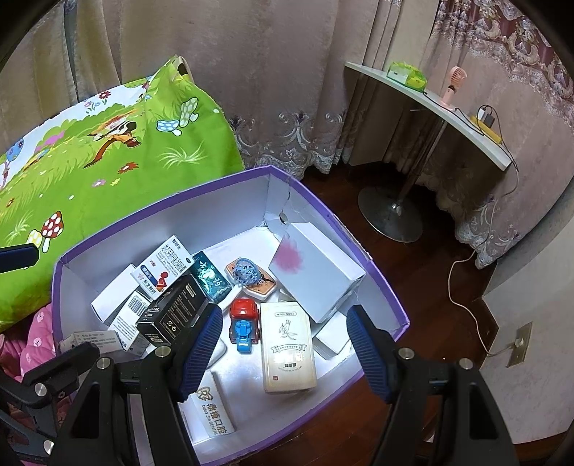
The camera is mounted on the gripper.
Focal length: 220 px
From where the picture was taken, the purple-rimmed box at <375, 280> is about 20 centimeters away.
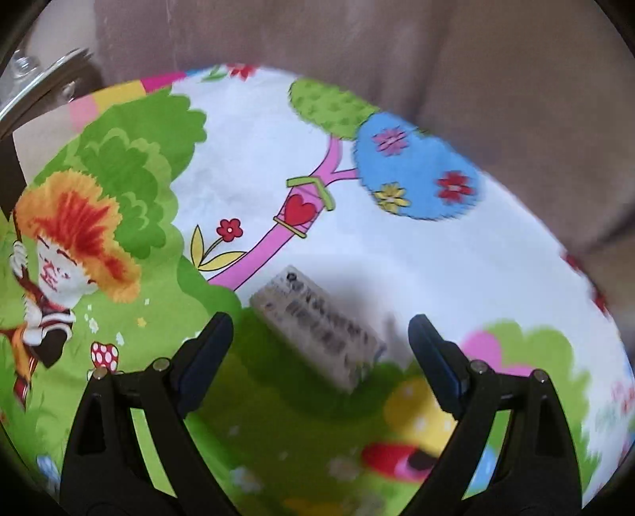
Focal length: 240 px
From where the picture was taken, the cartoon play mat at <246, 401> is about 12 centimeters away.
